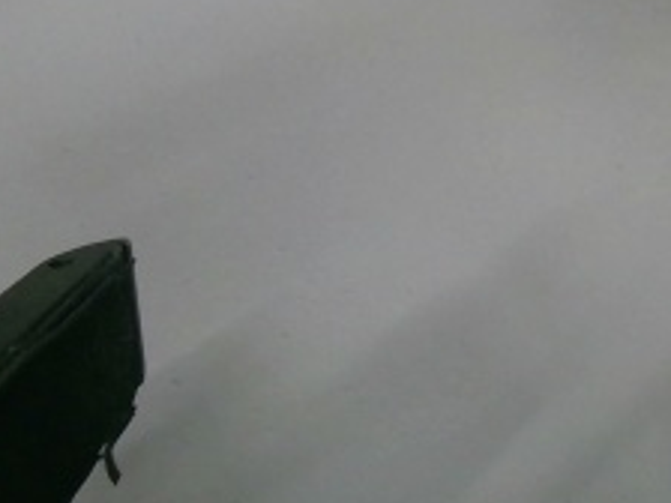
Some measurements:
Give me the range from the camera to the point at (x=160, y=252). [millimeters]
About 134 mm.
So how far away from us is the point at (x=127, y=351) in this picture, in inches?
About 3.4 in.
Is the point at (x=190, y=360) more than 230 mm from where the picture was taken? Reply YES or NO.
NO.
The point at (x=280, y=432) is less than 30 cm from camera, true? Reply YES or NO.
YES.
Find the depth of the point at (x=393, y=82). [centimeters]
About 15.8 cm.
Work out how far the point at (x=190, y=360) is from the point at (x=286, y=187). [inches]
About 1.7 in.
